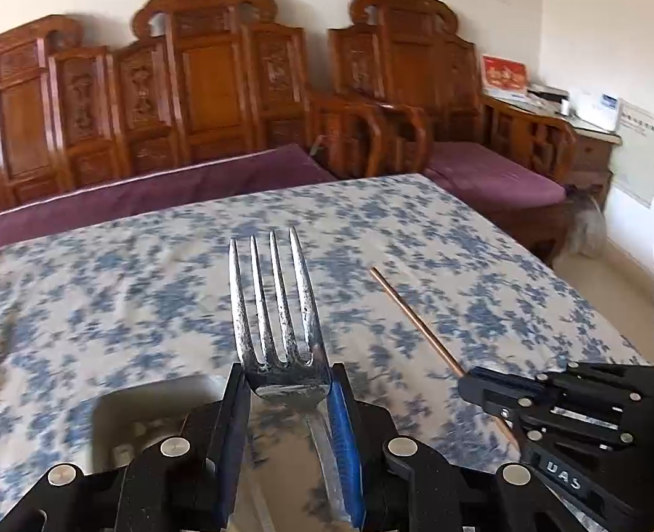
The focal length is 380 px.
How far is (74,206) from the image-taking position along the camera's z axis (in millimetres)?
991

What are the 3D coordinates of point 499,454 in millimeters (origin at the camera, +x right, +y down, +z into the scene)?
(163, 169, 292)

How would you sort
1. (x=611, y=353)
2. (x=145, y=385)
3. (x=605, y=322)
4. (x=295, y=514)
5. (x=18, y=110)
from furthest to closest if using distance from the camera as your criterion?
(x=18, y=110), (x=605, y=322), (x=611, y=353), (x=145, y=385), (x=295, y=514)

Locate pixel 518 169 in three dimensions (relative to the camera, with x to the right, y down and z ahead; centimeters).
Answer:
(71.2, -35.7, 124.0)

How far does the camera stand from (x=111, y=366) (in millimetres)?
359

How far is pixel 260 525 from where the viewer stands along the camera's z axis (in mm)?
238

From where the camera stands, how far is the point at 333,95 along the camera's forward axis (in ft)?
4.062

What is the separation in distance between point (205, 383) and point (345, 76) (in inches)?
52.53

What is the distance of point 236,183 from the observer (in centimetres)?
107.3

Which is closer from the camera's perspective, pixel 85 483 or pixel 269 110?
pixel 85 483

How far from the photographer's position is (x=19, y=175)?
1016 mm

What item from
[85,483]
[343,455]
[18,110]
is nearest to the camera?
[85,483]

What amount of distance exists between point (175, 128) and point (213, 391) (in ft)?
3.749

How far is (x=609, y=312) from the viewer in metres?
1.220

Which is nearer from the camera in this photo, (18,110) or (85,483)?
(85,483)

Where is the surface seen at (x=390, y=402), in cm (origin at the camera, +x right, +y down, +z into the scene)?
(6.3, 13.0, 34.5)

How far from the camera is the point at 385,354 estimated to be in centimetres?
39.7

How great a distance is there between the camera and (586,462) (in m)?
0.129

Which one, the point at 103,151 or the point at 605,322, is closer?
the point at 605,322

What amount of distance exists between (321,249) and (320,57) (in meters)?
1.091

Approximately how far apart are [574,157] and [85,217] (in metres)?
1.630

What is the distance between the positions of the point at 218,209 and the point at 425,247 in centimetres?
37.2

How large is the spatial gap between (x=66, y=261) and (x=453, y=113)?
5.069ft
